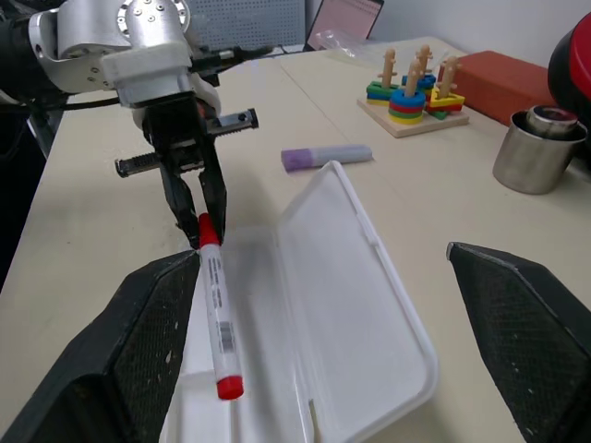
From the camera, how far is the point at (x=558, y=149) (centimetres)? 38.8cm
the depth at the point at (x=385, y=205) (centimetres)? 40.6cm
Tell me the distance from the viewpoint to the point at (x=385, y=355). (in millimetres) 195mm
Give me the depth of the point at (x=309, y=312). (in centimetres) 27.3cm
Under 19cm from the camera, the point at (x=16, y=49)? No
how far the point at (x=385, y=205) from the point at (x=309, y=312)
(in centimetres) 18.3cm
